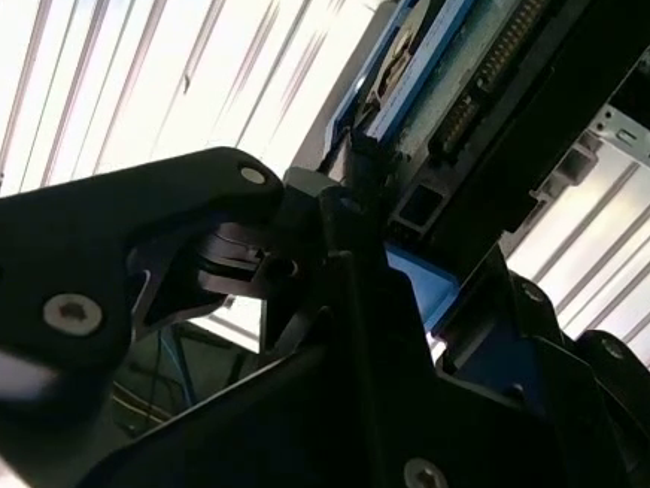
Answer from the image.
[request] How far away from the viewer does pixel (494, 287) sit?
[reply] approximately 13.1 centimeters
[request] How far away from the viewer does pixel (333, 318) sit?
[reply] approximately 9.5 centimeters
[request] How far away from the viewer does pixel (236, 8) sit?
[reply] approximately 45.7 centimeters
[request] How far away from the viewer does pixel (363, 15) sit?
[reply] approximately 44.6 centimeters
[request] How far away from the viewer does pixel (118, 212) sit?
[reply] approximately 9.2 centimeters
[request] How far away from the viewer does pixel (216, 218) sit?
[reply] approximately 10.3 centimeters
